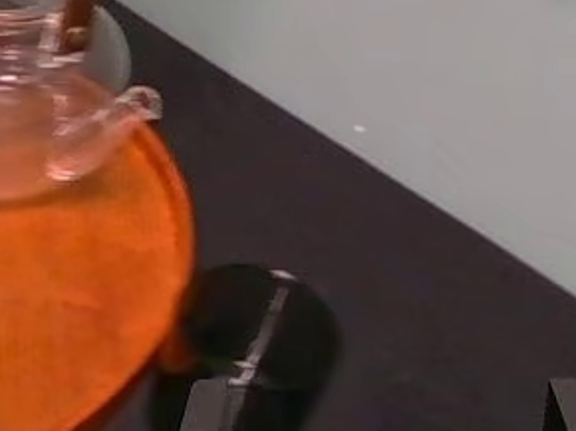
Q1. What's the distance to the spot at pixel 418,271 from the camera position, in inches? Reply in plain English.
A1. The z-distance from the camera to the spot at pixel 418,271 is 18.0 in.

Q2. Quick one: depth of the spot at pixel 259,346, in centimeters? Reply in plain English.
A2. The spot at pixel 259,346 is at a depth of 35.2 cm.

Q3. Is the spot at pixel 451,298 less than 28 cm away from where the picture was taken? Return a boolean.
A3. False

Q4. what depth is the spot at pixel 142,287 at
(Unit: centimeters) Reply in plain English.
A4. The spot at pixel 142,287 is at a depth of 38.3 cm.

